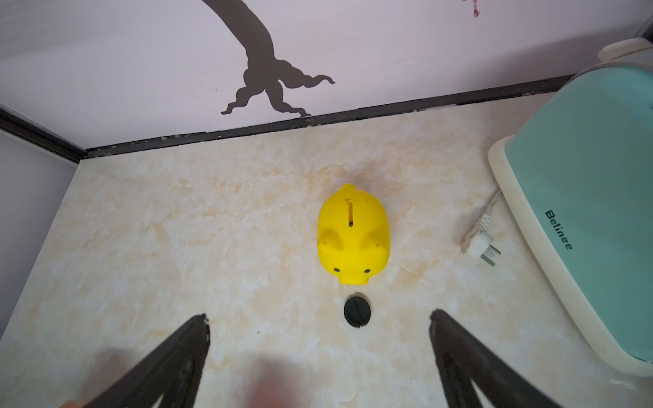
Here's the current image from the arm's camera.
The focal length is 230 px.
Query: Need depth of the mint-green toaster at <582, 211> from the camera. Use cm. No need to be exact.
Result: approximately 23 cm
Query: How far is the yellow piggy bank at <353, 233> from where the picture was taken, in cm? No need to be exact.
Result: approximately 27 cm
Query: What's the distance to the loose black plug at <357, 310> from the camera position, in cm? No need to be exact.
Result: approximately 32 cm
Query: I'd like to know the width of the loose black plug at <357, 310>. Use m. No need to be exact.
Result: approximately 0.04 m
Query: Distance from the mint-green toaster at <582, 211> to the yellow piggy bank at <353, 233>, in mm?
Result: approximately 233 mm
